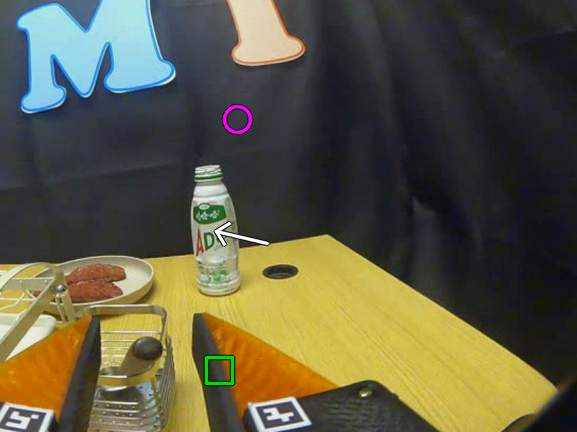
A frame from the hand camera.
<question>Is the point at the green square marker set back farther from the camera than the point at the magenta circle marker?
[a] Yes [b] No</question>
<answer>b</answer>
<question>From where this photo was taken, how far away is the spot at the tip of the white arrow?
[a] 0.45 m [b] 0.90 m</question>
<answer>a</answer>
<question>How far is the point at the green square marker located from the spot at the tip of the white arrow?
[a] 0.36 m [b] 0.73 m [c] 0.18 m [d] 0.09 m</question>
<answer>a</answer>
